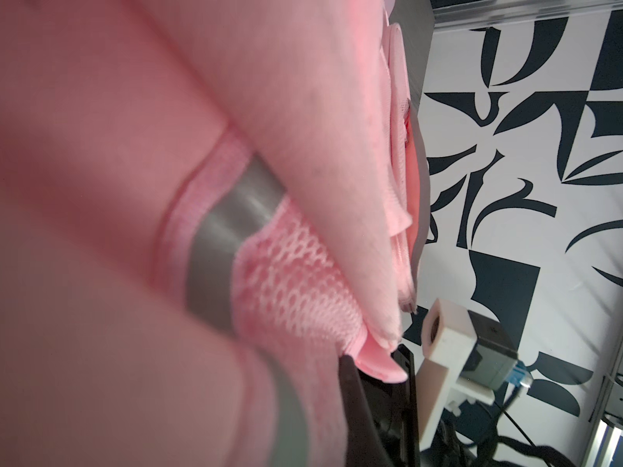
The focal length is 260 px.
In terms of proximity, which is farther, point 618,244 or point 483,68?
point 483,68

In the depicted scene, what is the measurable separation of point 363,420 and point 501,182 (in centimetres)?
64.7

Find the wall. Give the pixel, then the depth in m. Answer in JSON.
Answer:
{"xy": [549, 162], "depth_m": 0.502}

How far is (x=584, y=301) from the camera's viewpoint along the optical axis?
19.23 inches

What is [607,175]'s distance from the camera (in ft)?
1.501

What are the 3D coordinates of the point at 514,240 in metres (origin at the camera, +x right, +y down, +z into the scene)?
(0.440, 0.014, 0.544)

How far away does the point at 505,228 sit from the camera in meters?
0.551

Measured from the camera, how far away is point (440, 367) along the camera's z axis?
156 millimetres

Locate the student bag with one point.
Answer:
[84, 243]

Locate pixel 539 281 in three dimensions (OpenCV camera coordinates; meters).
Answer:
(0.477, 0.094, 0.525)

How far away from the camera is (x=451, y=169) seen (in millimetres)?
601

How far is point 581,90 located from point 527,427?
66.2 centimetres

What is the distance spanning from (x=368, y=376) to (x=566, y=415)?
2.114 ft

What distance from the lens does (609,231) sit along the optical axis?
46.2cm

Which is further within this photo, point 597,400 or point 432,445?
point 597,400

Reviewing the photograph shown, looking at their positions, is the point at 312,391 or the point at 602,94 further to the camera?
the point at 602,94

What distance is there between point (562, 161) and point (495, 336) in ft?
1.838

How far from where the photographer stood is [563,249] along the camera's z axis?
0.500m

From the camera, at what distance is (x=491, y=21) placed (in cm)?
53.2
